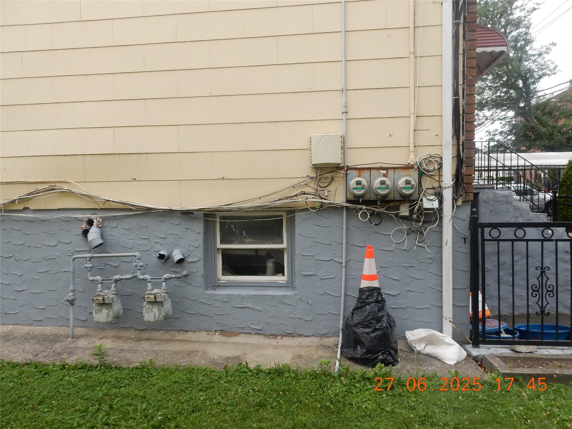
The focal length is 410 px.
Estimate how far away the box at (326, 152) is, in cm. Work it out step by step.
Edges: (326, 133), (326, 166)
Actual span ≈ 32.9 cm
Span in the image = 166 - 133 = 33 px
Depth = focal length · actual span / span in the image = 410 · 32.9 / 33 = 408.8 cm
